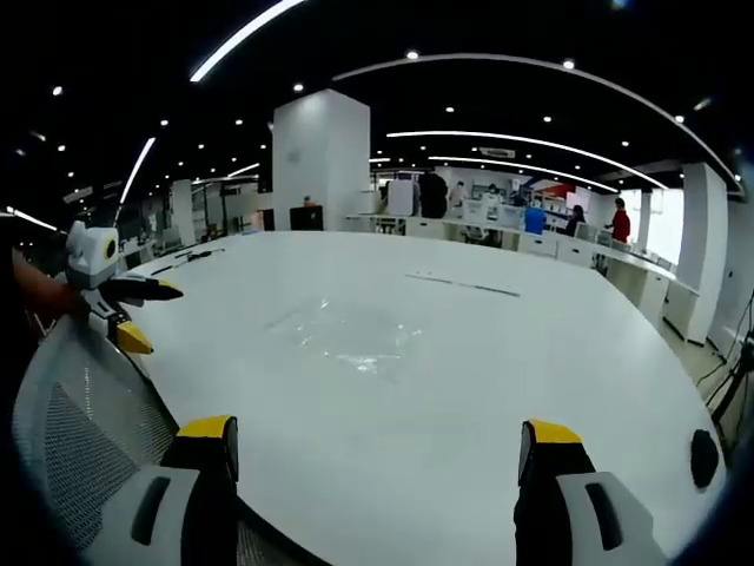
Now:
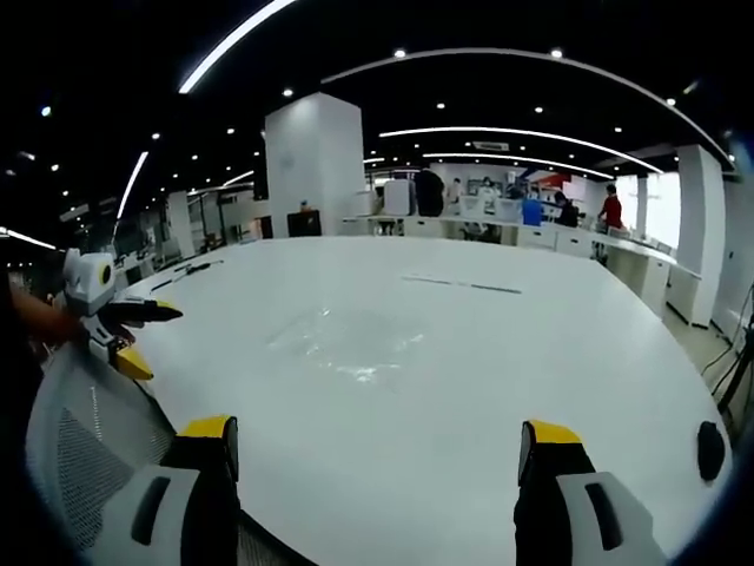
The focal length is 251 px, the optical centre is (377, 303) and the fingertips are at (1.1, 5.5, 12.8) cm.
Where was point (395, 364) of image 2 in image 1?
[395, 356]
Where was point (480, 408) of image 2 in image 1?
[479, 404]
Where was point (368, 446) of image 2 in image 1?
[367, 436]
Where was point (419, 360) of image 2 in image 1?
[419, 356]
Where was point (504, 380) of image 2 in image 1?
[504, 378]
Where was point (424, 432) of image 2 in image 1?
[424, 424]
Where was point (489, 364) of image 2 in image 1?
[489, 362]
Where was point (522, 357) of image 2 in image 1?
[521, 358]
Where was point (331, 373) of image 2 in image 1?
[331, 363]
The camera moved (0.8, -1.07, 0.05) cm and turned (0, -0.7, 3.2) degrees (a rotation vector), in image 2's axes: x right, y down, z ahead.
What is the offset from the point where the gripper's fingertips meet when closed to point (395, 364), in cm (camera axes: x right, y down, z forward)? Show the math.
Same point in image 1: (395, 356)
Lens distortion: small
Corrected for the turn = (395, 356) rotated by (0, 0.7, -3.2) degrees = (401, 355)
Parallax in y = 355 - 364 = -9 px, too small to triangulate
Estimated depth ≈ 32.0 cm
Right of the camera ≈ 2.3 cm
Down from the camera ≈ 8.1 cm
Offset = (right, down, depth) - fingertips = (2.3, 8.1, 32.0) - (1.1, 5.5, 12.8) = (1.2, 2.6, 19.2) cm
Would closing now pinch that exact spot? no
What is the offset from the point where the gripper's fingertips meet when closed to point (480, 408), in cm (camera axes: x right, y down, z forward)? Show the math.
Same point in image 1: (479, 404)
Lens distortion: too large to triangulate
Estimated depth ≈ 23.6 cm
Right of the camera ≈ 11.0 cm
Down from the camera ≈ 11.3 cm
Offset = (right, down, depth) - fingertips = (11.0, 11.3, 23.6) - (1.1, 5.5, 12.8) = (9.9, 5.8, 10.8) cm
Would closing now pinch that exact spot? no
